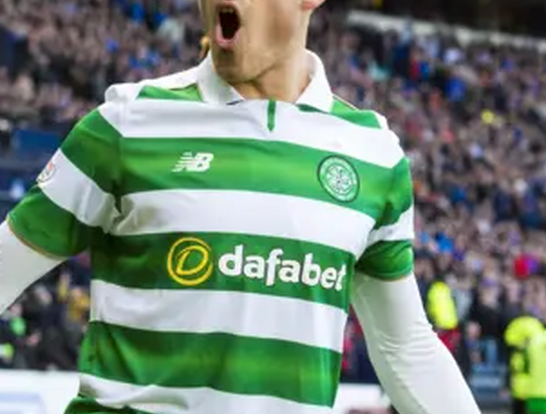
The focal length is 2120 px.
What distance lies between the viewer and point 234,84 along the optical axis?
4751 mm

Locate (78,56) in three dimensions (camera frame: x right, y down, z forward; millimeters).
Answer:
(-3702, -2858, 40396)

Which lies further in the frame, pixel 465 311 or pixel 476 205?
pixel 476 205

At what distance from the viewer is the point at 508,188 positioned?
1864 inches

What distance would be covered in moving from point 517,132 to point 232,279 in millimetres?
47346

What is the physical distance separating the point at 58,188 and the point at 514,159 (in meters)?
45.3

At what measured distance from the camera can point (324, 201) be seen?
15.4 ft

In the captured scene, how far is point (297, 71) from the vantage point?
15.8 feet

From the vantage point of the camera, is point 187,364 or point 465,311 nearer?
point 187,364

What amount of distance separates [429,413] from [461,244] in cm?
3723

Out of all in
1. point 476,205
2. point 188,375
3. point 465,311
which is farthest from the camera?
point 476,205

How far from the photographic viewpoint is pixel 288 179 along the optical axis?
467cm

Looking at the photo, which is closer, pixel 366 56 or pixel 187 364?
pixel 187 364

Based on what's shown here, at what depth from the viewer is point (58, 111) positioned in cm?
3733

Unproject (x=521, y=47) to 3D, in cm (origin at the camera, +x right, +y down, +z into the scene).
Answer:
(689, -441, 5909)

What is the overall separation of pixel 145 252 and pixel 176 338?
21 cm

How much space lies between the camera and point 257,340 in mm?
4588

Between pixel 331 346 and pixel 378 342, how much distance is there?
1.18ft

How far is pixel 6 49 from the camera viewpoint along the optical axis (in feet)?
129

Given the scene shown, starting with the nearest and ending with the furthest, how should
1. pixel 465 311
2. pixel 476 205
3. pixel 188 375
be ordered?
pixel 188 375 < pixel 465 311 < pixel 476 205

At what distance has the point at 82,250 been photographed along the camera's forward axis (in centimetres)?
482

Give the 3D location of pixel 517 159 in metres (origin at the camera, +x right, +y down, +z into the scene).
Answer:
(5.72, -1.10, 49.72)

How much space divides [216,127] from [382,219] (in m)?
0.47
